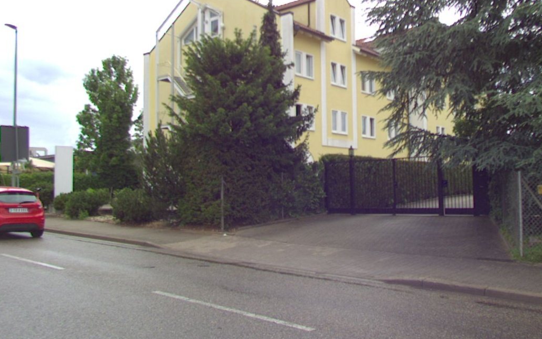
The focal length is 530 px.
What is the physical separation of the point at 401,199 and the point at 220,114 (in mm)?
11212

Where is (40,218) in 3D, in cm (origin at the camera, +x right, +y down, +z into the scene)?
(-624, 129, 1473)

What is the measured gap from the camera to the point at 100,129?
4242 cm

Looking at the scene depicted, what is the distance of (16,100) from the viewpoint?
2584 cm

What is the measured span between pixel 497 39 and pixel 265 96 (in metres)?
8.54

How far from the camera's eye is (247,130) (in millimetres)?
15110

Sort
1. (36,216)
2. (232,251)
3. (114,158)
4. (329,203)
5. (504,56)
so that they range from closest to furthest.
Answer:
(504,56)
(232,251)
(36,216)
(329,203)
(114,158)

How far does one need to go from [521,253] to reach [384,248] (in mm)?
2911

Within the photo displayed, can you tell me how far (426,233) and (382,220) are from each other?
2994mm

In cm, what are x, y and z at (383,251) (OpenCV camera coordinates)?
(242, 171, 1116)

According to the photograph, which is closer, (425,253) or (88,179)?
(425,253)

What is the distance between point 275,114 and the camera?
1663 cm

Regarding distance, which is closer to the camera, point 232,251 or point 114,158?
point 232,251

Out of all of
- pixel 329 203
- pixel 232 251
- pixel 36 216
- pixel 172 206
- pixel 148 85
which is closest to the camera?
pixel 232 251

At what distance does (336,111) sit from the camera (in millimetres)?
34939

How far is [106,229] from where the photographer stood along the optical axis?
1784 centimetres

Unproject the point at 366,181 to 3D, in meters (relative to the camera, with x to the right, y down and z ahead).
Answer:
(3.83, 0.48, 20.89)

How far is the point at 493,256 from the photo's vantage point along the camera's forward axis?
32.2 ft

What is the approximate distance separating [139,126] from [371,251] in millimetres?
39888

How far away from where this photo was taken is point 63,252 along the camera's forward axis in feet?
41.0

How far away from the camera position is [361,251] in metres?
11.5

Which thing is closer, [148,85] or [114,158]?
[148,85]

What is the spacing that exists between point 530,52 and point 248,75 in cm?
853
